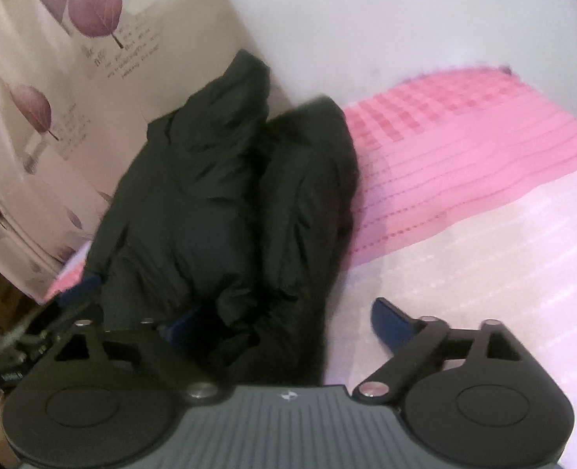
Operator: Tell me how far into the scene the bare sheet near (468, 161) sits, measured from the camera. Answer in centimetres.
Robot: 17.6
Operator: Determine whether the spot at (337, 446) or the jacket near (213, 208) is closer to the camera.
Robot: spot at (337, 446)
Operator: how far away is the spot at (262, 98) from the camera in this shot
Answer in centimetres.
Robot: 18.8
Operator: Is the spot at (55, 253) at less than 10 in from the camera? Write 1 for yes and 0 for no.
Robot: 0
